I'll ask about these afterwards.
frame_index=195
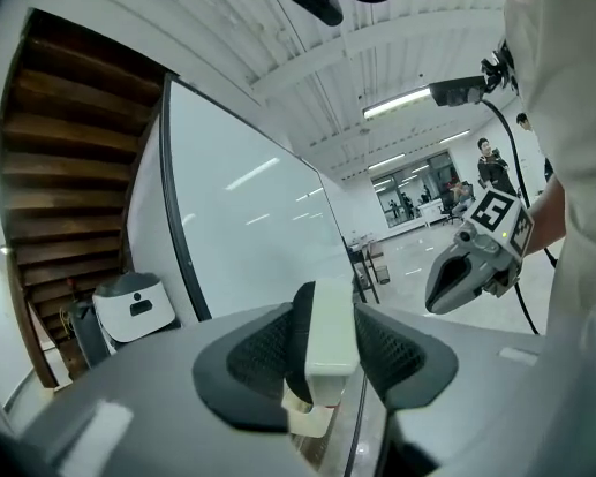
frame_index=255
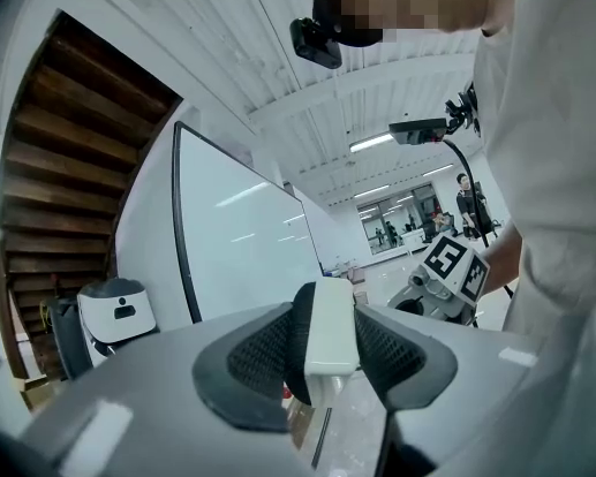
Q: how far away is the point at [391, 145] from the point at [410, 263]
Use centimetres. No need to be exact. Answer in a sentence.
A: The distance is about 296 centimetres.
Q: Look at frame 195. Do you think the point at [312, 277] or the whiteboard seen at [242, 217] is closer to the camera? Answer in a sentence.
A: The whiteboard seen at [242, 217] is in front.
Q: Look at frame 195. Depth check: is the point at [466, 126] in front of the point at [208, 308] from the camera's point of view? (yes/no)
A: no
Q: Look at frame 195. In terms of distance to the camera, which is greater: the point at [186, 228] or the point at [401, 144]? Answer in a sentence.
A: The point at [401, 144] is the more distant one.
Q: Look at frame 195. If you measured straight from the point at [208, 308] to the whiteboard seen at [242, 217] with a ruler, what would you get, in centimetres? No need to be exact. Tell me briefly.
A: ~23 centimetres
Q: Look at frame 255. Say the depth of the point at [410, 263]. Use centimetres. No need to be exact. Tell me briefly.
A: Close to 393 centimetres.
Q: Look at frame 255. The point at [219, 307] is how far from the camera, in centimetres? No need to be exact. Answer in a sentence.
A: The point at [219, 307] sits about 43 centimetres away.
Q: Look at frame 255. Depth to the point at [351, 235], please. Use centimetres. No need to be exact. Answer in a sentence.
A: That's 475 centimetres.
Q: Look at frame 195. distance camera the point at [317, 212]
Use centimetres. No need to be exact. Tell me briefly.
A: Close to 99 centimetres.
